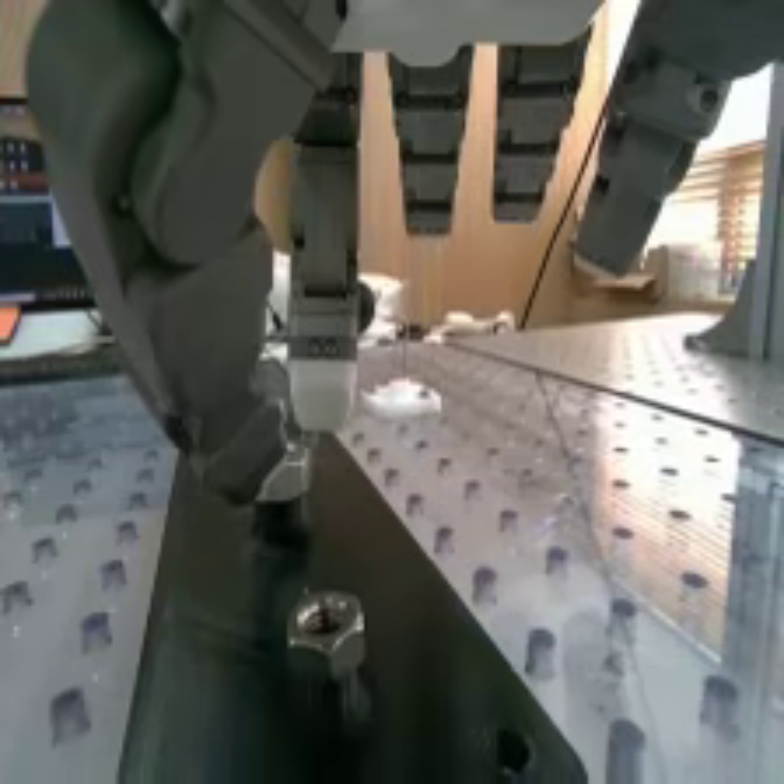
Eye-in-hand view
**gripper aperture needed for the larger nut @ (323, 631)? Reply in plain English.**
Something like 12 mm.

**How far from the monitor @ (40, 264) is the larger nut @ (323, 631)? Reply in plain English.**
About 1136 mm, straight-line.

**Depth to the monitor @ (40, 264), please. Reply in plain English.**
I'd say 950 mm.

